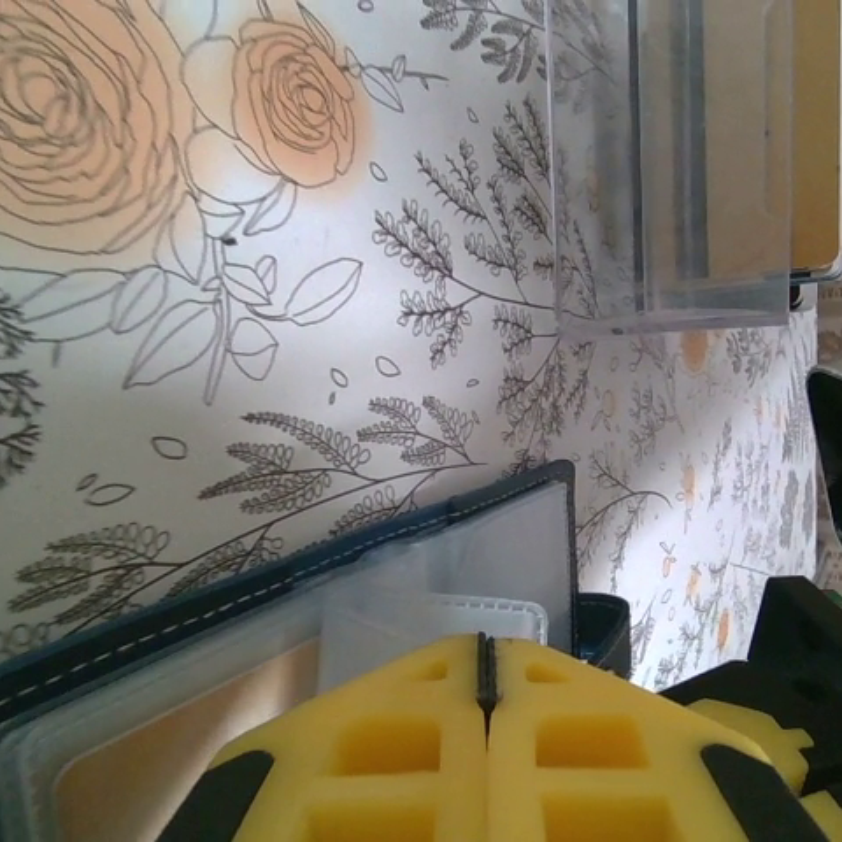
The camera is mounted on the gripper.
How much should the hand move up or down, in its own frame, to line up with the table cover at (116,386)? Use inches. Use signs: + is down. -1.4
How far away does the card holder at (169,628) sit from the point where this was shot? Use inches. 3.7
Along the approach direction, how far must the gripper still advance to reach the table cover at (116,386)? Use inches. 0.5
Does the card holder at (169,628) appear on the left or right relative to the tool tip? left
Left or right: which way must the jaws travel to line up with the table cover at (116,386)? left
